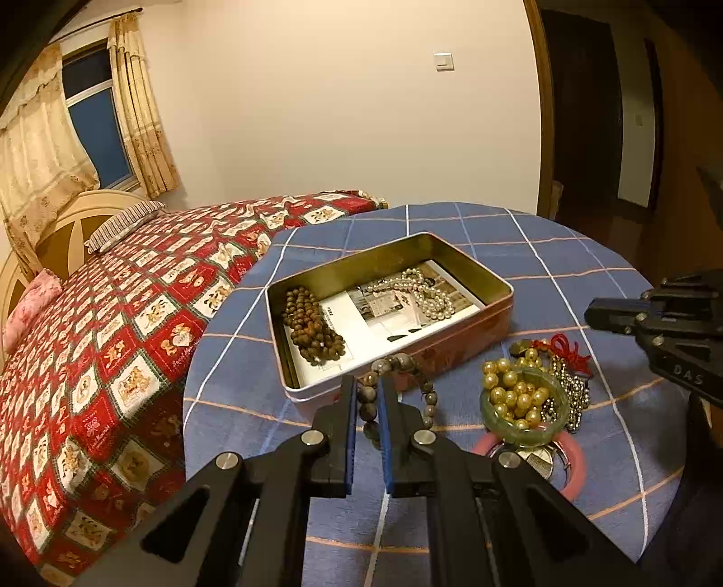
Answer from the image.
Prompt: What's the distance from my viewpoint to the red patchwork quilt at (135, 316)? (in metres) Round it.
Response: roughly 0.37 m

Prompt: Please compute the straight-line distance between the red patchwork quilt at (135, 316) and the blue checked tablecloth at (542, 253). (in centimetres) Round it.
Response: roughly 66 cm

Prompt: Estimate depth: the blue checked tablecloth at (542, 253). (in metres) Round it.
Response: roughly 0.33 m

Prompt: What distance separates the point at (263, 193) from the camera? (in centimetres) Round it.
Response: roughly 196 cm

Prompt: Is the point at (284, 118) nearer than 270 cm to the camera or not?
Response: yes

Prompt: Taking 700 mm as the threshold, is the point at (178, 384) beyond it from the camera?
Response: no

